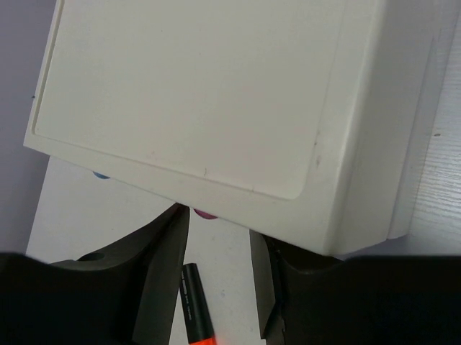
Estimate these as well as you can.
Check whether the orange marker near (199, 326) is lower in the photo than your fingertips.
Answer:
yes
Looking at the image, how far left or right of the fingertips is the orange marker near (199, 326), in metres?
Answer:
left: 0.024
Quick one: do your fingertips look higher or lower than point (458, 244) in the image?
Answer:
higher
